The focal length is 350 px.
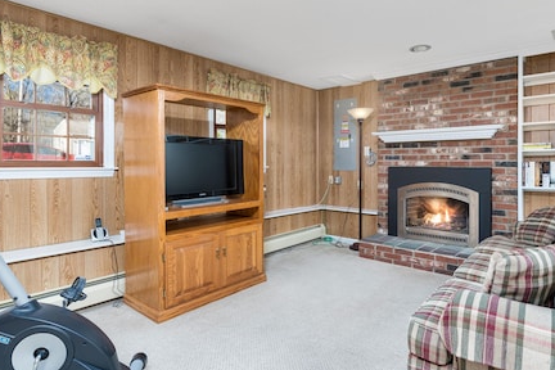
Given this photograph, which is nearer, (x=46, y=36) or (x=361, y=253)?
(x=46, y=36)

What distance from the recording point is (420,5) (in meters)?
2.39

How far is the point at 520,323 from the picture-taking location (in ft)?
3.96

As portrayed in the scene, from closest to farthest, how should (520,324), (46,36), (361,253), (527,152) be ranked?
(520,324) < (46,36) < (527,152) < (361,253)

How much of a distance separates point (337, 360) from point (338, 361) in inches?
0.6

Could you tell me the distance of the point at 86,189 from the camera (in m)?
3.09

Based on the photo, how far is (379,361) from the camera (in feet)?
6.94

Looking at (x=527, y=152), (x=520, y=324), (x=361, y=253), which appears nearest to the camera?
(x=520, y=324)

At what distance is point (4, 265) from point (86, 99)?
65.5 inches

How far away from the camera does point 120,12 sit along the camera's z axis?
274 cm

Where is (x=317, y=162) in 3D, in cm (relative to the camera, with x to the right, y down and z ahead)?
(66, -37, 536)

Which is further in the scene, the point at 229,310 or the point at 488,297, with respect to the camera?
the point at 229,310

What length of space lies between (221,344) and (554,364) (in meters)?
1.87

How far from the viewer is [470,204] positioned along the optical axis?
3.78 meters

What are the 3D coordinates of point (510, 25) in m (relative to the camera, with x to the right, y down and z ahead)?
(2.00, -1.37, 2.67)

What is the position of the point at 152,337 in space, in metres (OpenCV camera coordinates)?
(-0.84, 1.03, 2.56)

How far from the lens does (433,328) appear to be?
1517 millimetres

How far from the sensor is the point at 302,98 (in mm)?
5059

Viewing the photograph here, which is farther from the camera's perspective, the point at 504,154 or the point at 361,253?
the point at 361,253

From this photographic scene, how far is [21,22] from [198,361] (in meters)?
2.73

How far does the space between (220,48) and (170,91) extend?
104cm

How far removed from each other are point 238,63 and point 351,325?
3.04m

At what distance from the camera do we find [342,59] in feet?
12.4
